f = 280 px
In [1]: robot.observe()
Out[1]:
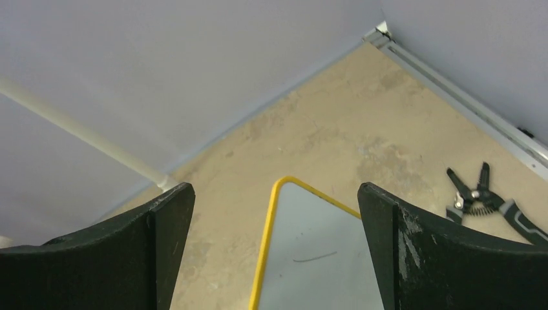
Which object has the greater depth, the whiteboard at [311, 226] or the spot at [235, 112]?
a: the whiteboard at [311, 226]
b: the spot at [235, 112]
b

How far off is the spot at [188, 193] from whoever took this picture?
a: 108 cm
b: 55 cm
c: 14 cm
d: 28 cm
c

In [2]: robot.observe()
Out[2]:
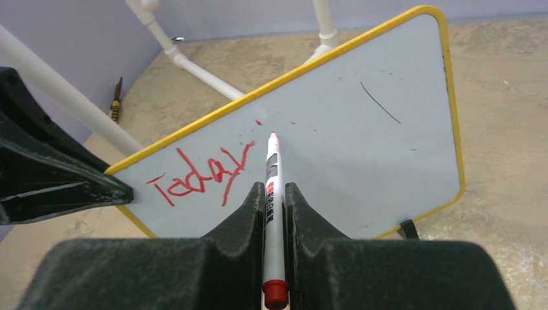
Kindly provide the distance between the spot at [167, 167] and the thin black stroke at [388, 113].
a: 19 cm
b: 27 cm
a

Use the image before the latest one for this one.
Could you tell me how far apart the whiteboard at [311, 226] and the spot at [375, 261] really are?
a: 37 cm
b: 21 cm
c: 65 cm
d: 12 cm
d

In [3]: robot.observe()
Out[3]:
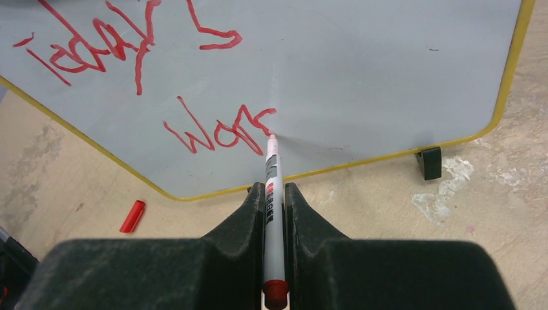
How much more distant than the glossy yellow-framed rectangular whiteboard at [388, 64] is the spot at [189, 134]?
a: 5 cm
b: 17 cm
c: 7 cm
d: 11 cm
a

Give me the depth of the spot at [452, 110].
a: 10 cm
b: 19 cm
b

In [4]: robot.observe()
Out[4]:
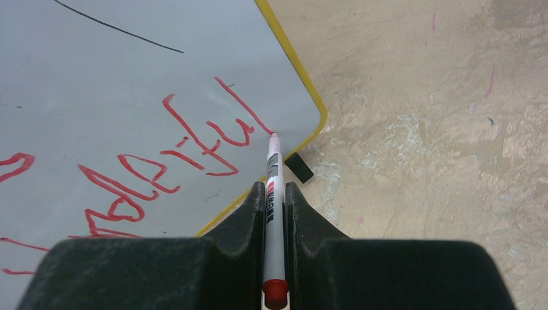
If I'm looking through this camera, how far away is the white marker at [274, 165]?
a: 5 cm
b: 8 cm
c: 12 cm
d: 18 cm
d

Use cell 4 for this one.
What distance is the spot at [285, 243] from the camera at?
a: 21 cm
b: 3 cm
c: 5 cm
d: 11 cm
d

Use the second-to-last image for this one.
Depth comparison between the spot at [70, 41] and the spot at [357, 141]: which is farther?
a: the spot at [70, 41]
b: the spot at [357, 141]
b

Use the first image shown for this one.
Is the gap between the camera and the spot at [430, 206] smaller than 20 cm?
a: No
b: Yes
a

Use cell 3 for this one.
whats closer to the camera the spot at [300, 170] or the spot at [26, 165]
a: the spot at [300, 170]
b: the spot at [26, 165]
a

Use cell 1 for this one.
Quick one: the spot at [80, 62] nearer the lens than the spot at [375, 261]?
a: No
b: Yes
a

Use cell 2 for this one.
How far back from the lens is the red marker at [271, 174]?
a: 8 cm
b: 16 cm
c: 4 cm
b

